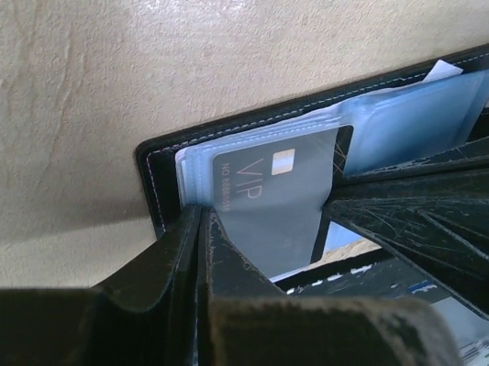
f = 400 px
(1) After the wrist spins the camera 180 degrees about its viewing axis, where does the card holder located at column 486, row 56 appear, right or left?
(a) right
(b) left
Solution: (b) left
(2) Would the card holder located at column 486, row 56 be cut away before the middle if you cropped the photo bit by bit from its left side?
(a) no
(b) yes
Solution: (a) no
